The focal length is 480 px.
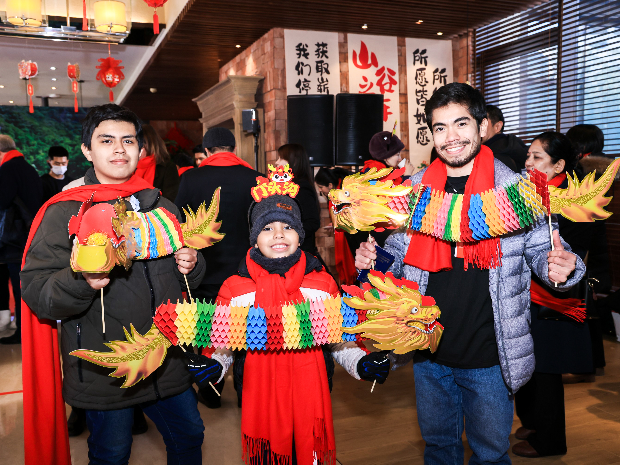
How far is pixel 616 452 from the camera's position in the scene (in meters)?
2.39

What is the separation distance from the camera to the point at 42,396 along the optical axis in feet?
5.46

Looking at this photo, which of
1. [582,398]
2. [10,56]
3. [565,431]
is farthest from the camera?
[10,56]

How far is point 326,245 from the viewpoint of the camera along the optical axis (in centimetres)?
603

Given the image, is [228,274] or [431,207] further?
[228,274]

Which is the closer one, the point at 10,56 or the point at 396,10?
the point at 396,10

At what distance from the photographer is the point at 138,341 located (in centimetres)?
127

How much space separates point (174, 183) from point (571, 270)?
2583mm

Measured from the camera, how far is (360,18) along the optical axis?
17.5 ft

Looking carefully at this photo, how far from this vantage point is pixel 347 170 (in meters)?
4.28

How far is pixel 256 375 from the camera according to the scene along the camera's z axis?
4.96ft

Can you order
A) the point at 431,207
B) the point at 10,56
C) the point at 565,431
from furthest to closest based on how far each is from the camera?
1. the point at 10,56
2. the point at 565,431
3. the point at 431,207

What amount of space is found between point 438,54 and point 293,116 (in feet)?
7.76

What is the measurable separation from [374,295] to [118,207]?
0.72 metres

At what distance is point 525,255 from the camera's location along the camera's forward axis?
61.5 inches

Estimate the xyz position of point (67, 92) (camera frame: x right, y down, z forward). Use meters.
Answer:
(-5.57, -3.20, 10.91)

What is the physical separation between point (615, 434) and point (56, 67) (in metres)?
9.37

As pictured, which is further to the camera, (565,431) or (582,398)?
(582,398)

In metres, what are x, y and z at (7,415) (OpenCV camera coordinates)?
(-1.82, 1.10, 2.87)

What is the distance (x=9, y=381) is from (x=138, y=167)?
5.98 ft

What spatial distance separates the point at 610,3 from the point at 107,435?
16.6 feet

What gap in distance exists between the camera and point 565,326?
2.20 metres

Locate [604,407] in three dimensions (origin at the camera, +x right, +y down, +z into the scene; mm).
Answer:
(1740, 1036, 2886)
